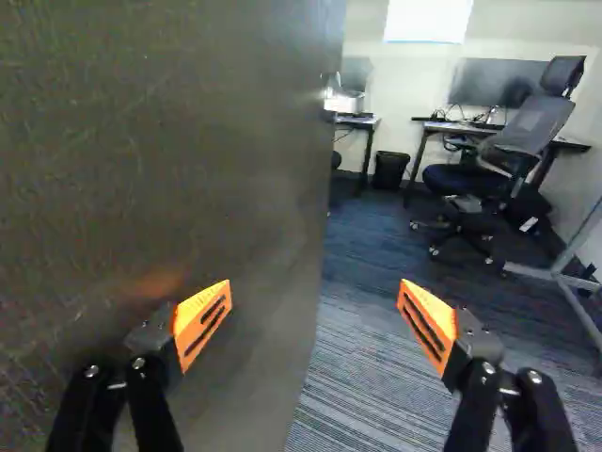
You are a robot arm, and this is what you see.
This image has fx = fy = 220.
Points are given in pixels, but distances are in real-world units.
Euclidean distance the point at x=484, y=71 to the point at x=409, y=240:
1.63 meters
the point at x=435, y=14 depth estimate:
1.90 meters
estimated depth of the point at x=373, y=236:
1.83 meters
larger camera distance the point at x=431, y=97 or the point at x=409, y=240:
the point at x=431, y=97
estimated depth of the point at x=529, y=298:
1.32 meters
lens-to-point at x=417, y=130 distance:
2.42 meters
